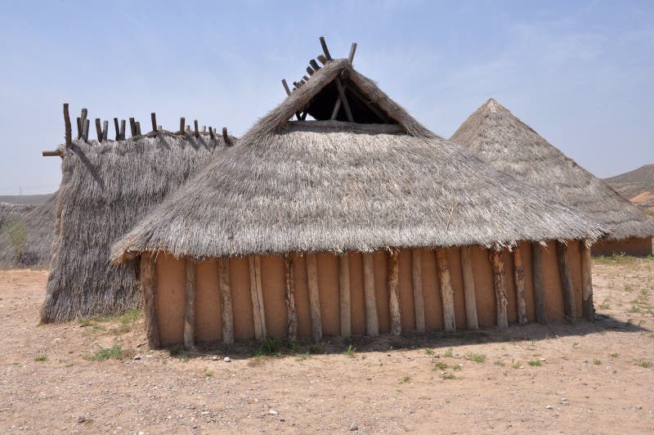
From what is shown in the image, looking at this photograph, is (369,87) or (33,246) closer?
(369,87)

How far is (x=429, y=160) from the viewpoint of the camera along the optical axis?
862 centimetres

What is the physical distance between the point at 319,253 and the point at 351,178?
5.35ft

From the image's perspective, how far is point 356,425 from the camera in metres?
4.44

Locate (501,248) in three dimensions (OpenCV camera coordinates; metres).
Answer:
(2.68, 0.47, 7.30)

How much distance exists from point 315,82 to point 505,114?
32.6 feet

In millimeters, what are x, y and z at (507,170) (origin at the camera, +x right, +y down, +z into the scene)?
(5754, -1500, 15188)

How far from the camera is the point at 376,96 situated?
9320 millimetres

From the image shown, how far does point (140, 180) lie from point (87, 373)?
5.44 m

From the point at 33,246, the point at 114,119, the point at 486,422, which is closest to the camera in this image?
the point at 486,422

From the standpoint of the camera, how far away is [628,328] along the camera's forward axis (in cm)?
784

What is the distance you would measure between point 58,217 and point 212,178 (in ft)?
14.8

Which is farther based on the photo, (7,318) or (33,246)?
(33,246)

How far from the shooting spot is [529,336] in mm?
7453

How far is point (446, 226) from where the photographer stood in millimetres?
7406

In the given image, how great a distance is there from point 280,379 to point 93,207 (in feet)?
21.6

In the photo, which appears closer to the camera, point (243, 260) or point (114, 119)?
point (243, 260)

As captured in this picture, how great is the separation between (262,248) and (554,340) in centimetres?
464

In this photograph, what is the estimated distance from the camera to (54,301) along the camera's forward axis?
9.22m

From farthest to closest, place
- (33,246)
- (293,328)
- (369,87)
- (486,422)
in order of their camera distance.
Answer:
(33,246), (369,87), (293,328), (486,422)

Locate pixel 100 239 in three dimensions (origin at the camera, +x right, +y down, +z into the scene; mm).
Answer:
(-4747, 472, 9992)

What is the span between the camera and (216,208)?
7.20 meters

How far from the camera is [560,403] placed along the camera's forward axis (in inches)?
194
